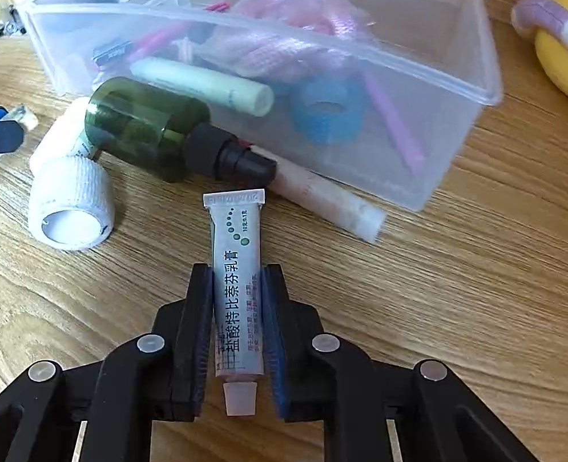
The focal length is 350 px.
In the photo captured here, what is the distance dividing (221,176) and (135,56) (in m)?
0.08

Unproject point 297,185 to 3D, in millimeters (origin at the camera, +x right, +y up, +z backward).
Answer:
(6, 19, -149)

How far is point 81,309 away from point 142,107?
9.2 cm

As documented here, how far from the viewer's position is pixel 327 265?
144 millimetres

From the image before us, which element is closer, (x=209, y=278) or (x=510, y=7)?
(x=209, y=278)

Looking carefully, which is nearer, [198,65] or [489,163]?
[198,65]

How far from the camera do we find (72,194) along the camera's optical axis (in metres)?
0.12

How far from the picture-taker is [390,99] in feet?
0.37

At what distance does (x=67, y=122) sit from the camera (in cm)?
15.2

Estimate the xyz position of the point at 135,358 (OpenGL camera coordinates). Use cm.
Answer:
(-3.2, -3.0, -7.1)

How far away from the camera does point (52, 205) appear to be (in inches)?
4.43

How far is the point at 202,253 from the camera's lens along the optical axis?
146mm

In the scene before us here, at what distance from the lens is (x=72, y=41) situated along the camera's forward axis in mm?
153

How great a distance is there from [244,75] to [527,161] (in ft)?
0.58

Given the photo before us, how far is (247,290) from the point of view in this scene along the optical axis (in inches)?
4.50

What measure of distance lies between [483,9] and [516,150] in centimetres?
9.0

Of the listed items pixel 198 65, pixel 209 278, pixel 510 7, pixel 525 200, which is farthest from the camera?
pixel 510 7
